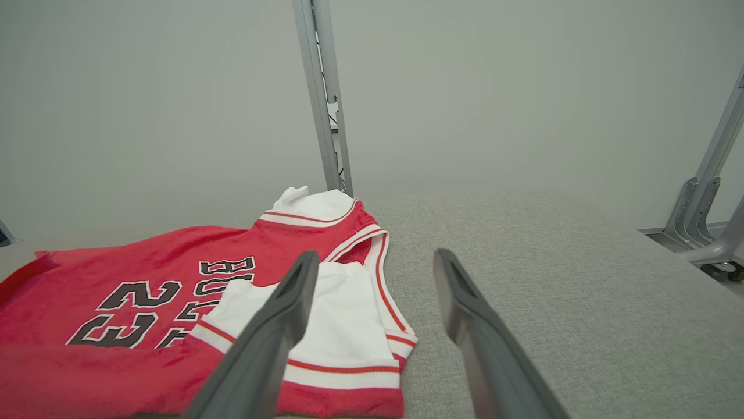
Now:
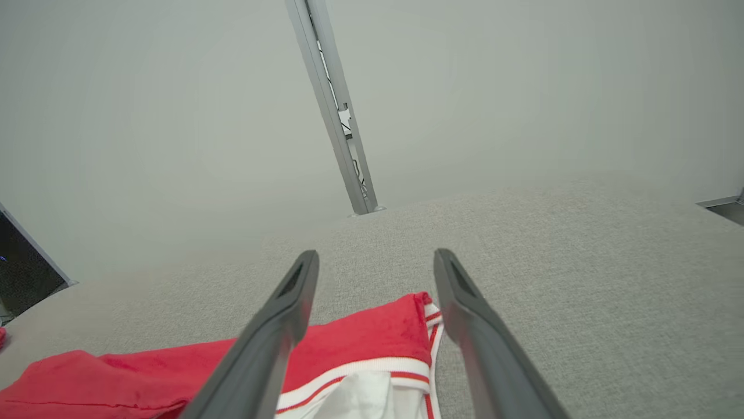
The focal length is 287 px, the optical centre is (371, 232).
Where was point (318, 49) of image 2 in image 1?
[316, 42]
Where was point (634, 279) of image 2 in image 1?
[565, 267]
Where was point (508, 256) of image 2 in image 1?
[469, 243]
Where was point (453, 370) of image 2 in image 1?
[418, 321]
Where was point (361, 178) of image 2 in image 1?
[341, 169]
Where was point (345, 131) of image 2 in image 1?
[332, 125]
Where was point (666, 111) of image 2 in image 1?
[612, 148]
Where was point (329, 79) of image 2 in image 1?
[322, 73]
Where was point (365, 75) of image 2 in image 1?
[357, 75]
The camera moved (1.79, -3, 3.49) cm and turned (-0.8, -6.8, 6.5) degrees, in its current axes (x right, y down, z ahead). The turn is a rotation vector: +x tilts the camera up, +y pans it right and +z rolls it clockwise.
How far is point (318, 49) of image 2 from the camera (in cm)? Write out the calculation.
In image 1: (316, 42)
Lens distortion: small
Without the rotation = (316, 42) rotated by (0.8, 6.8, -6.5) degrees = (329, 46)
Disparity in x = 329 − 318 = 11 px
Pixels from centre = 329 − 371 = -42 px
Depth = (focal length × move right − pixels from centre × move ahead) ÷ disparity = (287 × 1.79 − (-42) × 3.49) ÷ 11 = (513.73 − (-146.58)) ÷ 11 = 660.31 ÷ 11 = 60.0 cm
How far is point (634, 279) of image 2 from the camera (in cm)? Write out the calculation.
In image 1: (565, 267)
Lens distortion: too large to triangulate
Estimated depth ≈ 22.2 cm
